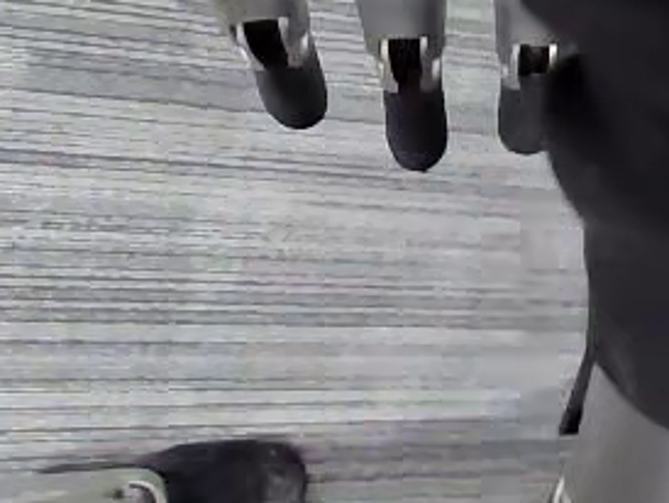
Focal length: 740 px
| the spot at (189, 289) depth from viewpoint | 60 cm |
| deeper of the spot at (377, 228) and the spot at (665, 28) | the spot at (377, 228) |
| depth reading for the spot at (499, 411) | 60 cm |
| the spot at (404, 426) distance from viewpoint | 60 cm |
